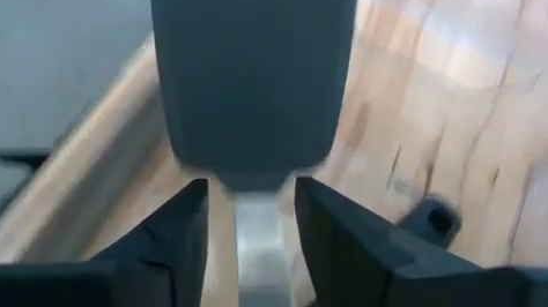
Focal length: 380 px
> What is the projected distance from the fingertips to the blade at (253, 46) along the approach direction?
0.025 m
> How far up or down in the gripper frame must the TCP shift to be aligned with the blade at (253, 46)?
up by 0.040 m
